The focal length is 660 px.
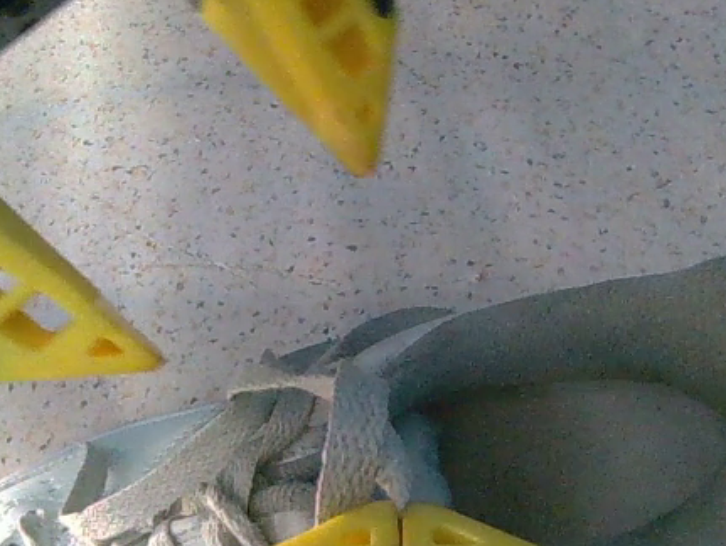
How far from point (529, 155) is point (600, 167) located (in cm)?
2.9

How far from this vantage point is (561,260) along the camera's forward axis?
0.818ft

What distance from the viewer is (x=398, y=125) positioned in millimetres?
297

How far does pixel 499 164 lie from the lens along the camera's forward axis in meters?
0.275

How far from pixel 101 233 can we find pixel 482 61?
19.2cm

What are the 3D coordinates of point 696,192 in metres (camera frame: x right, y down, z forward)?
(0.129, -0.031, 0.249)

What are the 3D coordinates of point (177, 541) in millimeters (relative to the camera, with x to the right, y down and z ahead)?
(-38, 55, 134)

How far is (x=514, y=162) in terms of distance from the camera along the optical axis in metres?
0.274

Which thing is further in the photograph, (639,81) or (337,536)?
(639,81)

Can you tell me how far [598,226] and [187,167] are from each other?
187mm

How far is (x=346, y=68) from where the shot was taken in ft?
0.499

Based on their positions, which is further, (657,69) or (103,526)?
(657,69)

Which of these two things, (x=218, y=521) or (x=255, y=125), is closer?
(x=218, y=521)

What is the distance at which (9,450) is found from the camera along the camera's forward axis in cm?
26.7

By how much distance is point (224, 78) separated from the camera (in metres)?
0.336

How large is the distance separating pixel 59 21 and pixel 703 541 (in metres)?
0.410

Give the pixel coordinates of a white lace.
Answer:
(359, 440)

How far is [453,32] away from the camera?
1.033ft
